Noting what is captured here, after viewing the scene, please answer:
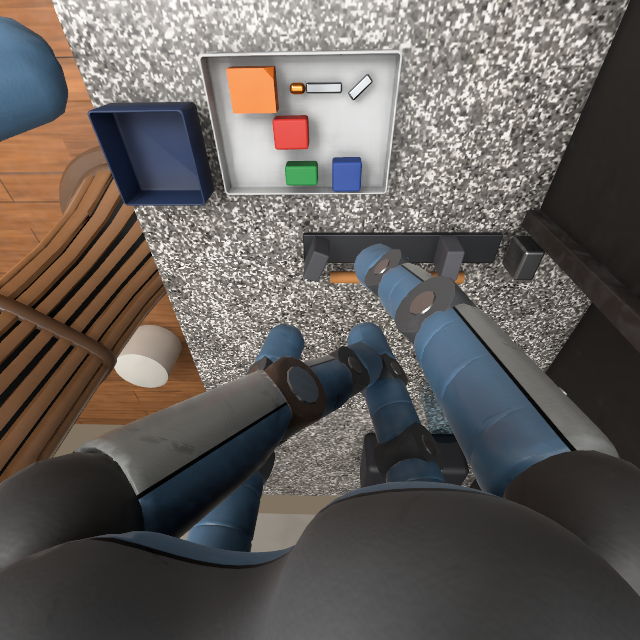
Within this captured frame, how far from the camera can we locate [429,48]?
44.0 centimetres

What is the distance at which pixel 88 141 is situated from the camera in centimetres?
136.7

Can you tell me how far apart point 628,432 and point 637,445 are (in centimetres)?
2.5

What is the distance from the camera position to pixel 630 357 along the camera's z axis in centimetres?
61.4

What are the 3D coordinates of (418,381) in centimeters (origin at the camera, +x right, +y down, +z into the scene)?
(26.3, 16.4, 89.5)

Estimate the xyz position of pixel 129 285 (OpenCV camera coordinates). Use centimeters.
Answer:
(-63.8, -11.5, 112.4)

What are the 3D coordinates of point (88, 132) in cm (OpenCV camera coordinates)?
(-92.7, -75.1, 134.5)

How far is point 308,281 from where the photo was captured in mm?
691

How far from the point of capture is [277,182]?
55.7cm

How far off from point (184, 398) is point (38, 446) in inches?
72.53

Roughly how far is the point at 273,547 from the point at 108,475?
4.57m

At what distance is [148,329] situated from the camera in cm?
199.6

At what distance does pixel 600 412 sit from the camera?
0.68 metres

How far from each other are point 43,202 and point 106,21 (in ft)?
4.93

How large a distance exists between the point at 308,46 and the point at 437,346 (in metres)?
0.52

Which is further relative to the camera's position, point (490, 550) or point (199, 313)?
point (199, 313)

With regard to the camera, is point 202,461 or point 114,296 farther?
point 114,296

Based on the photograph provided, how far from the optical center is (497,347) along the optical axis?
7.3 centimetres

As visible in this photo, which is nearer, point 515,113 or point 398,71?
point 398,71

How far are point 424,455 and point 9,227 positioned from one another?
2215mm

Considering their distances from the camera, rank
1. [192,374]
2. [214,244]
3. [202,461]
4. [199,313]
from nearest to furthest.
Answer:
[202,461], [214,244], [199,313], [192,374]

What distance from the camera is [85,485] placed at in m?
0.05

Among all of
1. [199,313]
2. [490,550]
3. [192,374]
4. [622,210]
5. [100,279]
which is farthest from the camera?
[192,374]
